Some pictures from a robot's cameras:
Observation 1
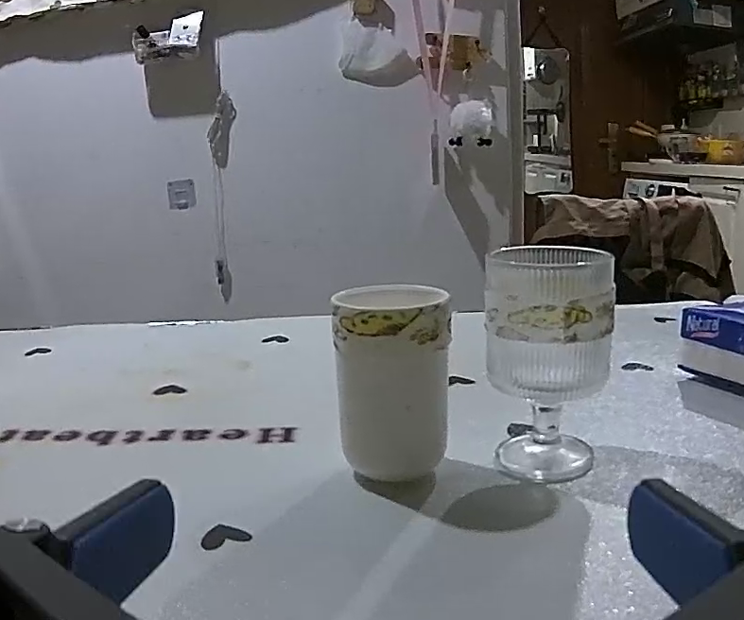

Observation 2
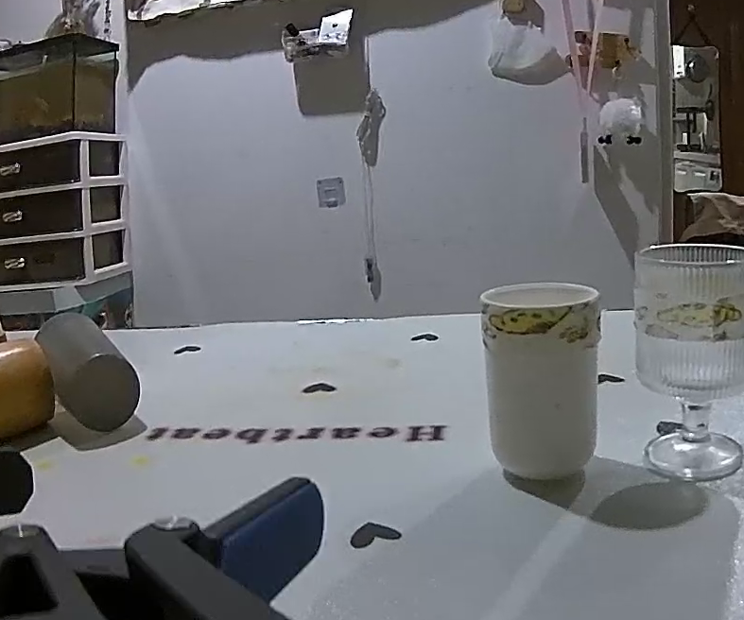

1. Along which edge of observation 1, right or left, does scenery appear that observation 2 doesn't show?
Right.
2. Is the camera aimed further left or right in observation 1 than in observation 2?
Right.
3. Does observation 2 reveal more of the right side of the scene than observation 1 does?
No.
